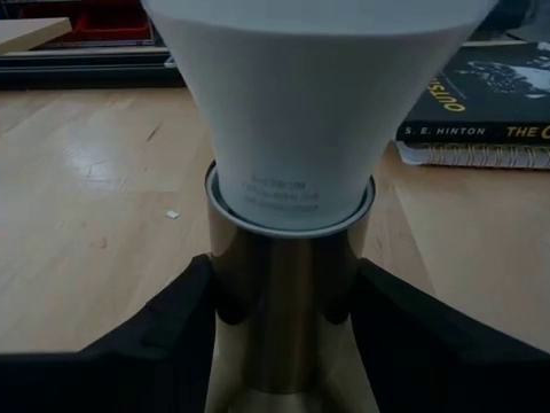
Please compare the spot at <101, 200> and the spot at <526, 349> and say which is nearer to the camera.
The spot at <526, 349>.
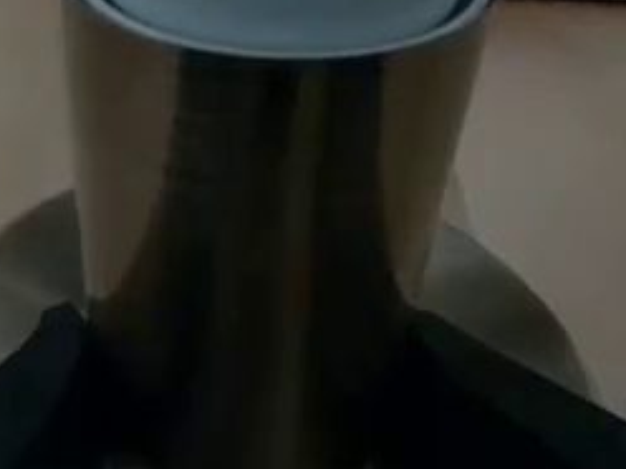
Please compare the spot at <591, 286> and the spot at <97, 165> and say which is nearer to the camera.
The spot at <97, 165>.
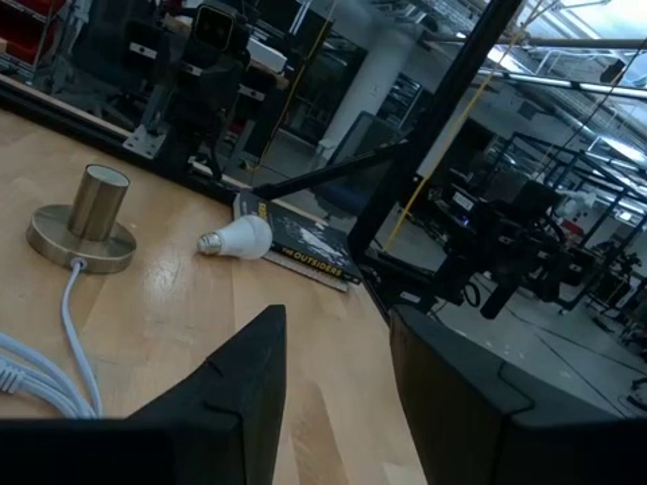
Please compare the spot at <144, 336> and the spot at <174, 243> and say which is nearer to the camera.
The spot at <144, 336>.
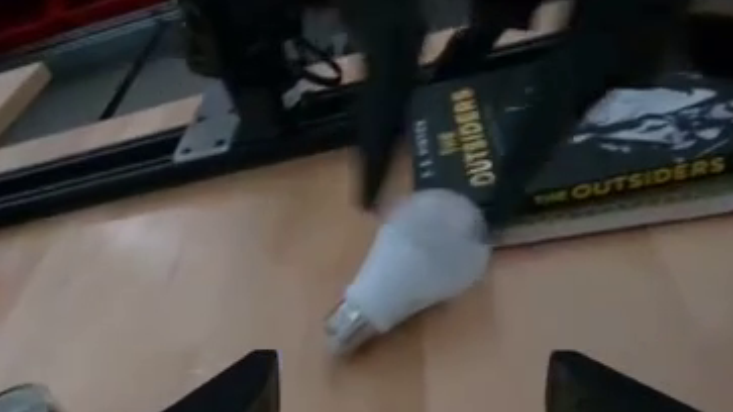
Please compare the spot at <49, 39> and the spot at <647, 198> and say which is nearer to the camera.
The spot at <647, 198>.
